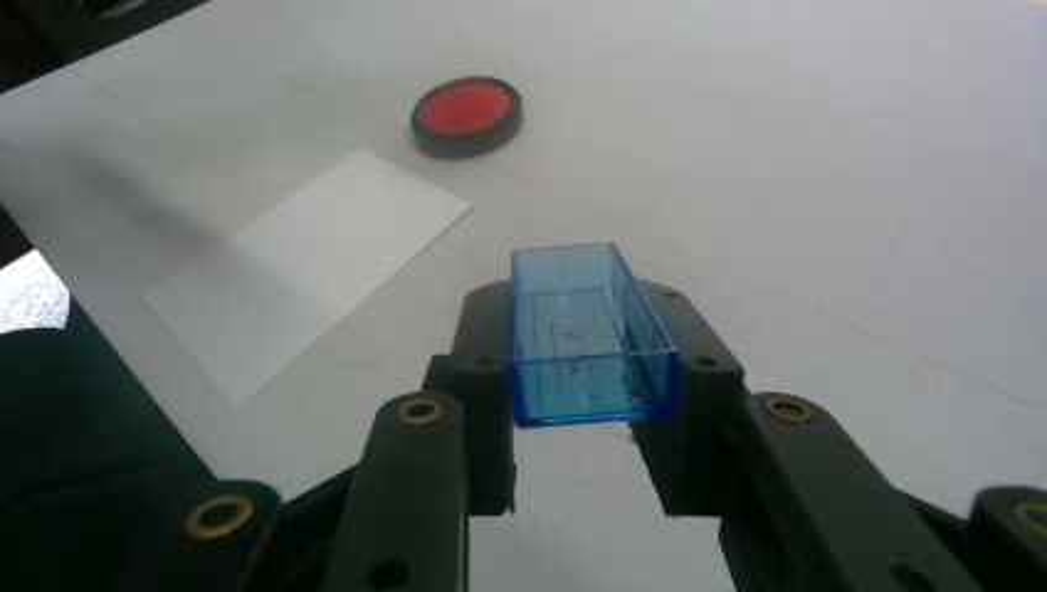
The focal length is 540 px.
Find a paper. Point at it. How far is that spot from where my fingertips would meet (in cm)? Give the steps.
Where the fingertips would meet: at (565, 326), depth: about 11.2 cm
Paper: at (307, 262), depth: about 27.9 cm
Forward = object depth - fingertip depth = 27.9 - 11.2 = 16.7 cm
Right of the fingertips: about -12.1 cm
Down from the fingertips: about -2.3 cm
Total distance = sqrt(forward^2 + right^2 + down^2) = sqrt(16.7^2 + (-12.1)^2 + (-2.3)^2) = 20.8 cm
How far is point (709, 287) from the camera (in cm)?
23.4
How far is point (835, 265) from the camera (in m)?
0.23
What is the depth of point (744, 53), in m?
0.34
